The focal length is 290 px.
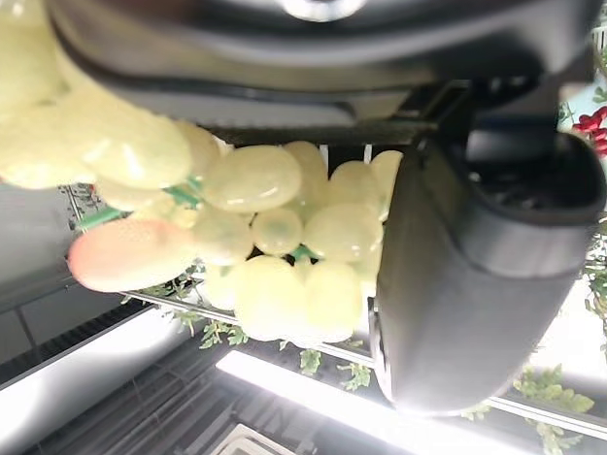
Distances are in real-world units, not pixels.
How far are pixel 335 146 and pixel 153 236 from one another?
6.7cm

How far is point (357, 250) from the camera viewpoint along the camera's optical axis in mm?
98

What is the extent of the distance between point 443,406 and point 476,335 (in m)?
0.03

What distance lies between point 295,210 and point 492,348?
0.225ft

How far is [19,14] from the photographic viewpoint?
7.1 centimetres

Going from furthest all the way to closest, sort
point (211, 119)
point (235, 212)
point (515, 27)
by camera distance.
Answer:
point (235, 212) → point (211, 119) → point (515, 27)

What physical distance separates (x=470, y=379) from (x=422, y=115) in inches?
2.48

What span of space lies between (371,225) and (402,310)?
3.2cm

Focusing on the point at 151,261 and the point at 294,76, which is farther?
the point at 151,261

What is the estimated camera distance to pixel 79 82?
75 millimetres

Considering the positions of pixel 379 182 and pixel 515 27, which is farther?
pixel 379 182

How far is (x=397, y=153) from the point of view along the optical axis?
0.327 feet

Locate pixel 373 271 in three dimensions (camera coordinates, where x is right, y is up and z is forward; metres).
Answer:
(0.024, -0.015, 0.099)

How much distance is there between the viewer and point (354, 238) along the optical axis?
0.10 metres

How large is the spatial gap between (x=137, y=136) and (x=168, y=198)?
0.03 meters

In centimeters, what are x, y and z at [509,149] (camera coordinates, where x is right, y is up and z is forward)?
(3.8, 1.4, 5.3)

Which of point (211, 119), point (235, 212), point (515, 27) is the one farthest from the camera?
point (235, 212)

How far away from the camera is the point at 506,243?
0.05 metres

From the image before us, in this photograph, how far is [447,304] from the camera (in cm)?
5.9

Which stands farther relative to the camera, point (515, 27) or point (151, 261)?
point (151, 261)

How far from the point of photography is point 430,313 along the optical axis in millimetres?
63

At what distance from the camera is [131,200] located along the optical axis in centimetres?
9.6

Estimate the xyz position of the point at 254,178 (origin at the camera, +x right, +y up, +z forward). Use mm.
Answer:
(-15, 16, 94)
